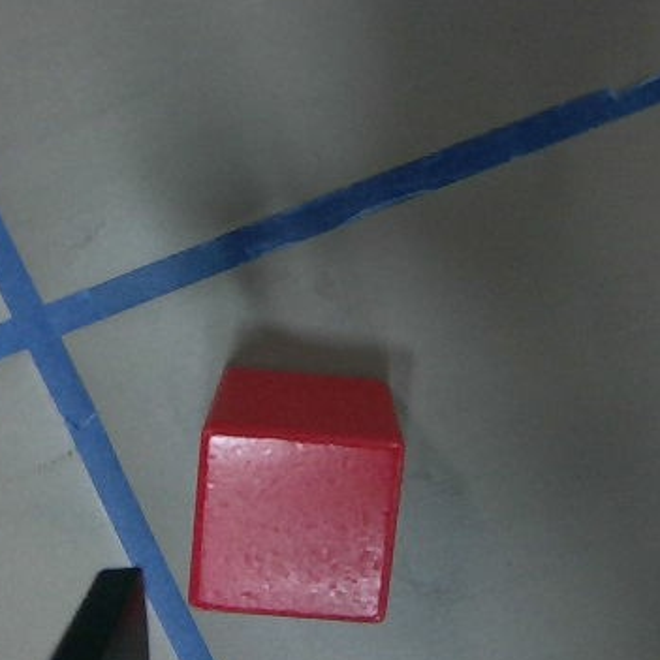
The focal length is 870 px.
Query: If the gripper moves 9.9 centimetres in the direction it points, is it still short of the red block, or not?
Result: nope
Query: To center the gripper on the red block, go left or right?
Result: left
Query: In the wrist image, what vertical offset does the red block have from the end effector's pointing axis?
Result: up: 0.7 centimetres
